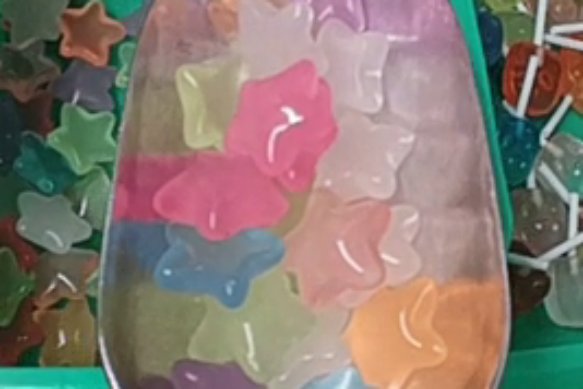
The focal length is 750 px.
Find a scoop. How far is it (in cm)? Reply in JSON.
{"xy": [304, 309], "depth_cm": 10.3}
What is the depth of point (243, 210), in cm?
10.9
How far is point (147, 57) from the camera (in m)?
0.124
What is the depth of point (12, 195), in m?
0.197
